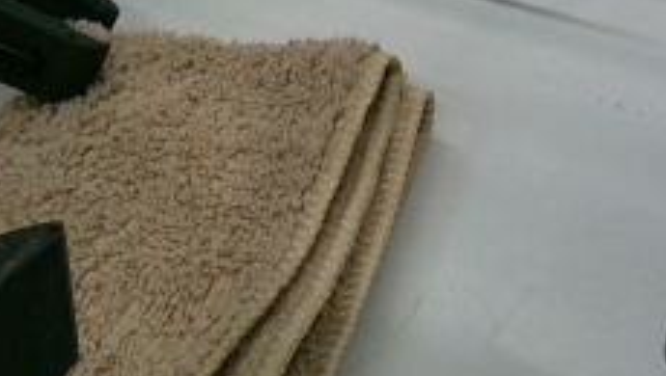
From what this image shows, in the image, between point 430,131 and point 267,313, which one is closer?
point 267,313

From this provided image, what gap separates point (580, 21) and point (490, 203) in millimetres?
75

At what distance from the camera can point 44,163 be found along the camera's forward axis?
0.570ft

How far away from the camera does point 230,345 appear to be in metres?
0.125

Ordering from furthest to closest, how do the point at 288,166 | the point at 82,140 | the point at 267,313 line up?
1. the point at 82,140
2. the point at 288,166
3. the point at 267,313

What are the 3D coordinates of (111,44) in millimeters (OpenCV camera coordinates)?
(-71, -46, 198)

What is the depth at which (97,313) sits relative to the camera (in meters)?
0.141

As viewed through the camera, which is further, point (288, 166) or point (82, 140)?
point (82, 140)

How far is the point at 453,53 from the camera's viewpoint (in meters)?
0.198

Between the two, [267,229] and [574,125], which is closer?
[267,229]

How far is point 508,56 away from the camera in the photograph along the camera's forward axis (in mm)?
193

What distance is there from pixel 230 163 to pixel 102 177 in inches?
1.41

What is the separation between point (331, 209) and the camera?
0.147 m

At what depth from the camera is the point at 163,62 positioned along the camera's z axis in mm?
189

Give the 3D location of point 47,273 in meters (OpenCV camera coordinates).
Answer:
(-0.037, 0.011, 0.079)

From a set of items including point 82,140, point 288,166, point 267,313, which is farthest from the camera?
point 82,140

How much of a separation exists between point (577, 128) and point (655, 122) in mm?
20

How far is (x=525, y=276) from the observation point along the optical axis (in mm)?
148

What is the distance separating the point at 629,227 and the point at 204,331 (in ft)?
0.336

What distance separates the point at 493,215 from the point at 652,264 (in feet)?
0.122

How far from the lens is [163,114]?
0.175 metres

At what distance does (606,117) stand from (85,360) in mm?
145

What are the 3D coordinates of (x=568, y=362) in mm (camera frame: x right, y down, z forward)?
(50, 37, 135)
